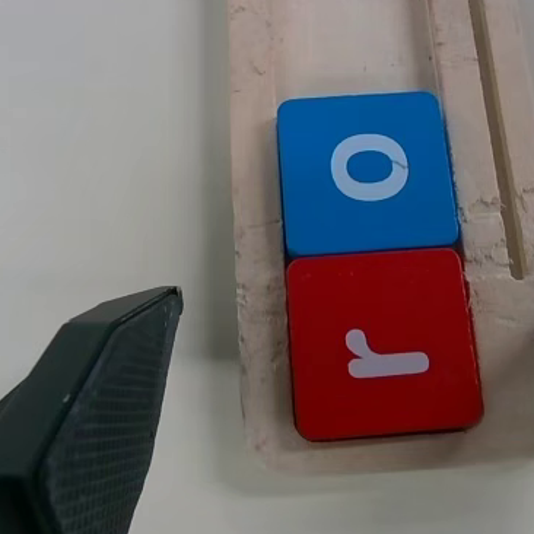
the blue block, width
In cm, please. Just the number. 3.0
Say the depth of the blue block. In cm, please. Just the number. 10.3
